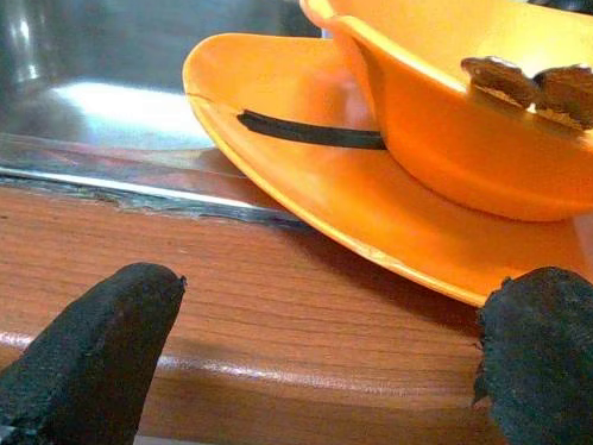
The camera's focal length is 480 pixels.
[INFO] point x=284, y=365 depth (from camera): 12 cm
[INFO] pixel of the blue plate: not in frame
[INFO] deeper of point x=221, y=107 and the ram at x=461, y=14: no ram in view
[INFO] point x=349, y=336 camera depth: 13 cm
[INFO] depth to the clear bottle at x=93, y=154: no clear bottle visible
